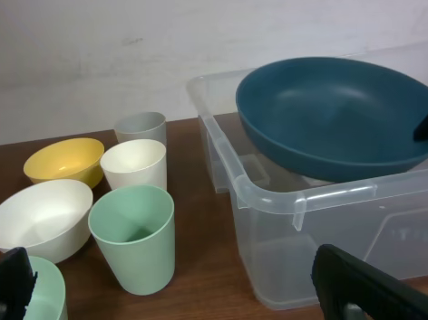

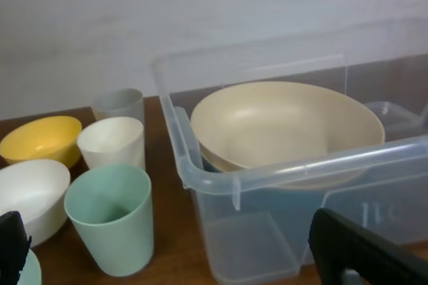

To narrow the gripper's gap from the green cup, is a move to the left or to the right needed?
left

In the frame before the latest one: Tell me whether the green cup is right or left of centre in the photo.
left

